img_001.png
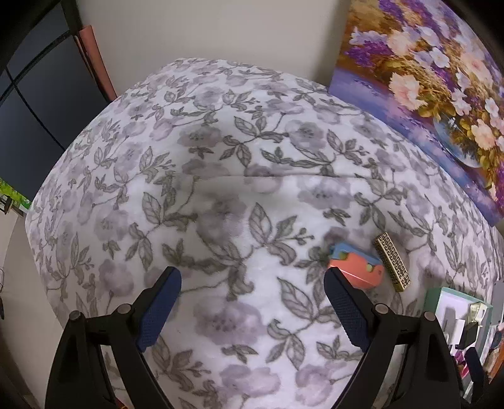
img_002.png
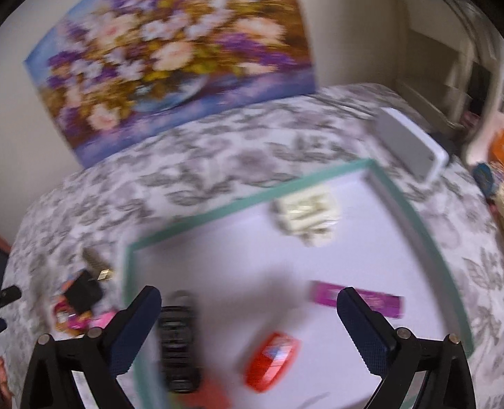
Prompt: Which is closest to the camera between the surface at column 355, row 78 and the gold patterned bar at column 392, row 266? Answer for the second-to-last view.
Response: the gold patterned bar at column 392, row 266

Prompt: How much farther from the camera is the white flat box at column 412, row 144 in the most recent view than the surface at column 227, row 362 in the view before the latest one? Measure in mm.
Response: 37 mm

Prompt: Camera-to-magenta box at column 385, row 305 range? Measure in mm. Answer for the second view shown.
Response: roughly 131 mm

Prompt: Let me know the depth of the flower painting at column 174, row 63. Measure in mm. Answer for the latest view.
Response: roughly 300 mm

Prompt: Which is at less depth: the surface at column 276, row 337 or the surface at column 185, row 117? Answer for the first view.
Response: the surface at column 276, row 337

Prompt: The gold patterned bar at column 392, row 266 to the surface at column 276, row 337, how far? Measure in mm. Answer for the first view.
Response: roughly 157 mm

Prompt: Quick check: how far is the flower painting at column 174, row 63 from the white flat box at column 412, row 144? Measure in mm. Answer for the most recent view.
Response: roughly 390 mm

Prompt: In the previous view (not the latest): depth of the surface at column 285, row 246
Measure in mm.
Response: roughly 210 mm

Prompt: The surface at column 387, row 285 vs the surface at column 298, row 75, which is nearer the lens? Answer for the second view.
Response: the surface at column 387, row 285

